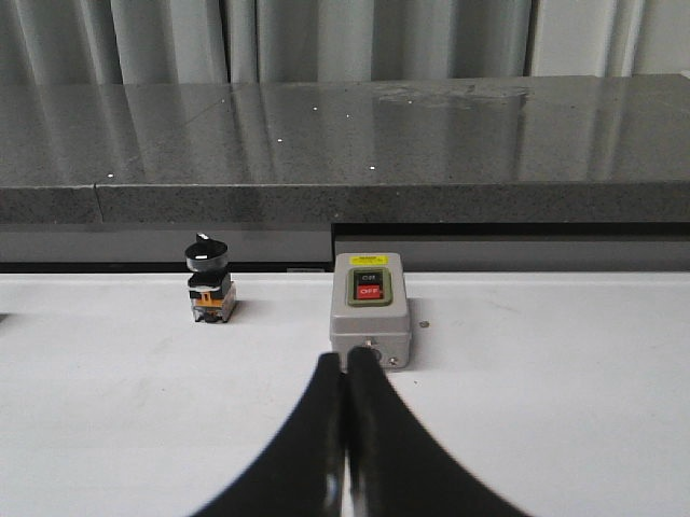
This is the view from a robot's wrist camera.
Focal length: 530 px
Point [276, 357] lies at roughly 420 mm from the camera.
From the camera's viewpoint, the closer of point [208, 395] and point [608, 187] is point [208, 395].
The camera depth at point [143, 186] is 506 mm.
Depth-wise, of point [547, 462] and point [597, 200], the nearer is point [547, 462].
The picture puts point [580, 47] at a depth of 1028 mm.
A string stretched from point [276, 357] to point [580, 47] would measure 921 mm.
The distance of point [608, 187] from point [143, 186] is about 427 mm.
